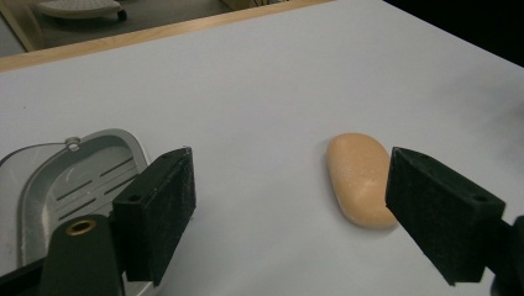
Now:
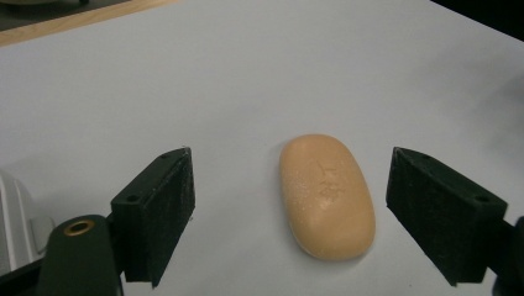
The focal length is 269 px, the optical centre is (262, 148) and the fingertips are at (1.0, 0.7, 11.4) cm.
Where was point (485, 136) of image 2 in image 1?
[496, 147]
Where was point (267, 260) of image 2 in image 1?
[318, 225]
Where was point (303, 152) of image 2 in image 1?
[347, 145]
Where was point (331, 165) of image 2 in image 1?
[370, 156]
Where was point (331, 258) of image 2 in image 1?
[371, 224]
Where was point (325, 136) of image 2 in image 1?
[363, 134]
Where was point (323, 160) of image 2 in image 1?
[363, 152]
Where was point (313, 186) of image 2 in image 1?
[357, 169]
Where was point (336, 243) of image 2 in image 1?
[376, 212]
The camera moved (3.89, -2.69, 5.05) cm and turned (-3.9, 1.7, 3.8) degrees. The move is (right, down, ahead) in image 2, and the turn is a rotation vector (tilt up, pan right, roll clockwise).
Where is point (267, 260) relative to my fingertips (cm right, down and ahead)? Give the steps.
Match in image 1: (318, 225)
Lens distortion: small
Corrected for the turn = (318, 225) rotated by (3.9, -1.7, -3.8) degrees = (313, 202)
Shift in y = 202 - 260 = -58 px
Pixels from centre = 202 - 148 = 54 px
Depth = (focal length · move down - pixels from centre · move ahead) / shift = (269 · (-2.69) - 54 · 5.05) / (-58) = (-723.61 - 272.7) / (-58) = -996.31 / (-58) = 17.2 cm
Right of the camera = (x - centre x) · depth / focal length = (267 - 262) · 17.2 / 269 = 0.3 cm
Down from the camera = (y - centre y) · depth / focal length = (260 - 148) · 17.2 / 269 = 7.2 cm
From the fingertips = (right, down, depth) - fingertips = (0.3, 7.2, 17.2) - (1.0, 0.7, 11.4) = (-0.7, 6.5, 5.8) cm
If I closed now, would that point be between the fingertips? no
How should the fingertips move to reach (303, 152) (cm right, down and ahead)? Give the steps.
Match in image 1: (347, 145)
Lens distortion: small
Corrected for the turn = (347, 145) rotated by (3.9, -1.7, -3.8) degrees = (338, 121)
Shift in x = 338 - 303 = 35 px
Pixels from centre = 338 - 262 = 76 px
Depth = (focal length · move right - pixels from centre · move ahead) / shift = (269 · 3.89 - 76 · 5.05) / 35 = (1046.41 - 383.8) / 35 = 662.61 / 35 = 18.9 cm
Right of the camera = (x - centre x) · depth / focal length = (303 - 262) · 18.9 / 269 = 2.9 cm
Down from the camera = (y - centre y) · depth / focal length = (152 - 148) · 18.9 / 269 = 0.3 cm
From the fingertips = (right, down, depth) - fingertips = (2.9, 0.3, 18.9) - (1.0, 0.7, 11.4) = (1.9, -0.4, 7.5) cm
If I closed now, would that point be between the fingertips? no
